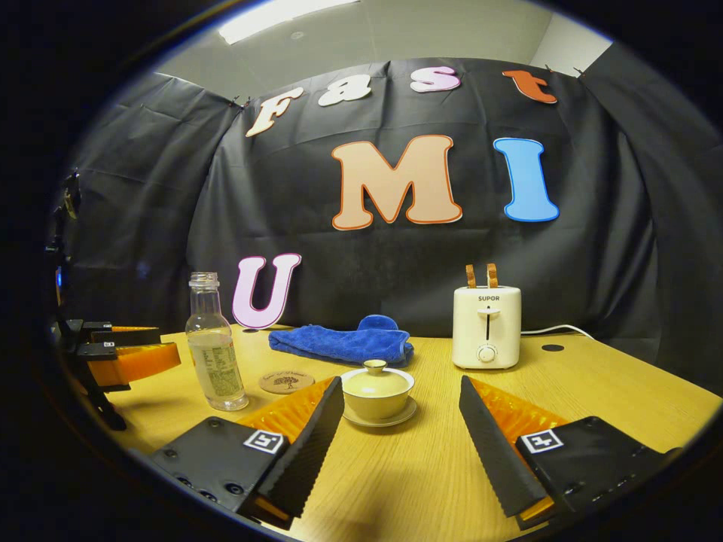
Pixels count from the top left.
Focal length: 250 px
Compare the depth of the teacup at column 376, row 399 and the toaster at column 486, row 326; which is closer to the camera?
The teacup.
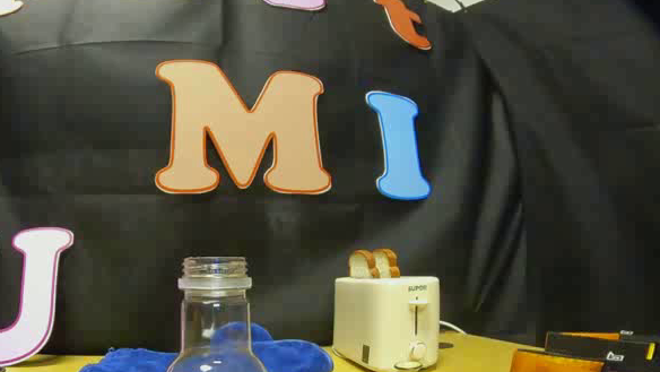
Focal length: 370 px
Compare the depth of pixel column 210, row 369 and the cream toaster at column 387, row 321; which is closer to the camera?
Pixel column 210, row 369.
